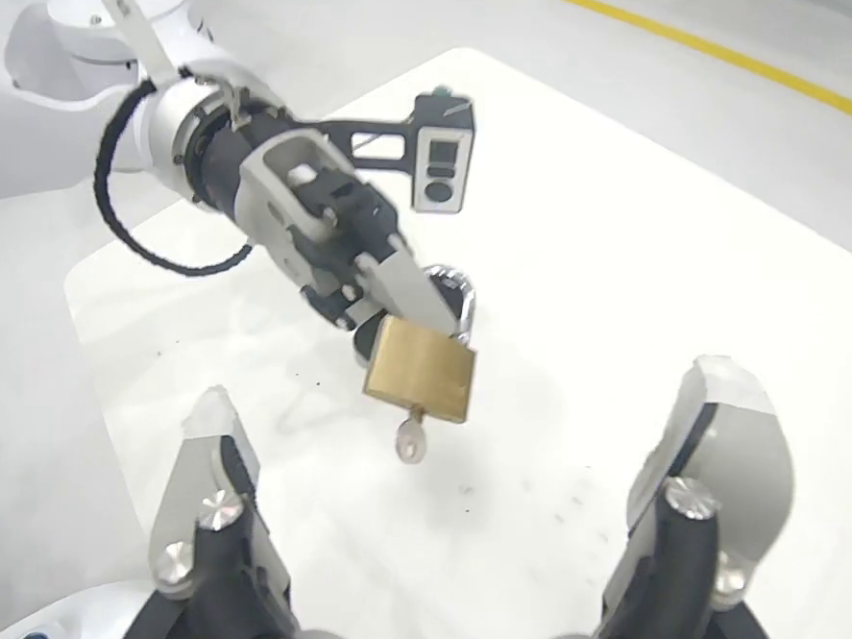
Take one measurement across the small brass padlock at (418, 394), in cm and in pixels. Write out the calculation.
Real size ≈ 4.4 cm
Edges: (366, 379), (467, 408)
Size in pixels = √((467 - 366)² + (408 - 379)²) = 105 px
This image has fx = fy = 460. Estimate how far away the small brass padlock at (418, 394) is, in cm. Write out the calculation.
Depth = focal length · real size / size in pixels = 460 · 4.4 / 105 = 19.3 cm
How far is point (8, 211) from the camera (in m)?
2.14
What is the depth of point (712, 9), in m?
2.10
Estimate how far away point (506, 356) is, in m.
0.38
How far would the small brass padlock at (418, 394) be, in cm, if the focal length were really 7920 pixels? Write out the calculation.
Depth = focal length · real size / size in pixels = 7920 · 4.4 / 105 = 331.9 cm
